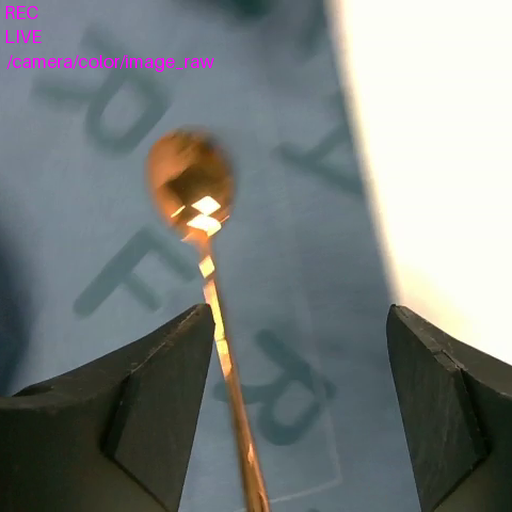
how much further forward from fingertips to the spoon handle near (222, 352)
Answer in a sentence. Along the gripper's pointing direction, the spoon handle near (222, 352) lies ahead of the fingertips by 27 mm.
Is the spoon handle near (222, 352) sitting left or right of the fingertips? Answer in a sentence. With the gripper as reference, the spoon handle near (222, 352) sits to the left.
